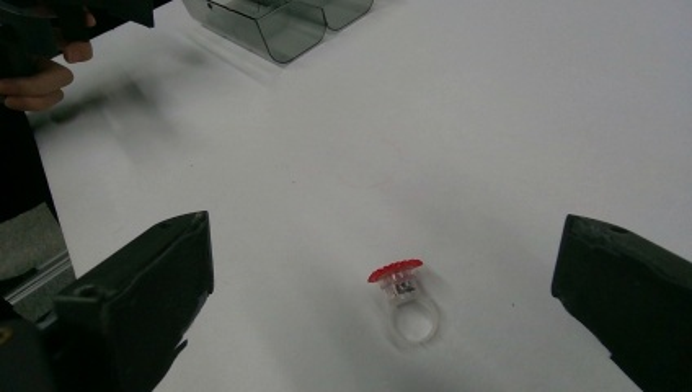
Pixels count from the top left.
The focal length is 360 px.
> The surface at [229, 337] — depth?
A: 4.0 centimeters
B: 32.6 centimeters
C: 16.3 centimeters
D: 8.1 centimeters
C: 16.3 centimeters
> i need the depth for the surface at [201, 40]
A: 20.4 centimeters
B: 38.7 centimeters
B: 38.7 centimeters
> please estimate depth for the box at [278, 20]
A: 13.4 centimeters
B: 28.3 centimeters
B: 28.3 centimeters
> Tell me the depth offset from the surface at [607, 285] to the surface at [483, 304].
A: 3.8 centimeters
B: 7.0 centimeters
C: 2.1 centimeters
B: 7.0 centimeters
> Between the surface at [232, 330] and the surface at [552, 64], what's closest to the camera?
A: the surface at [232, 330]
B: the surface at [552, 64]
A: the surface at [232, 330]
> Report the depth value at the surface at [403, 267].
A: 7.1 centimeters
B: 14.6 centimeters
B: 14.6 centimeters
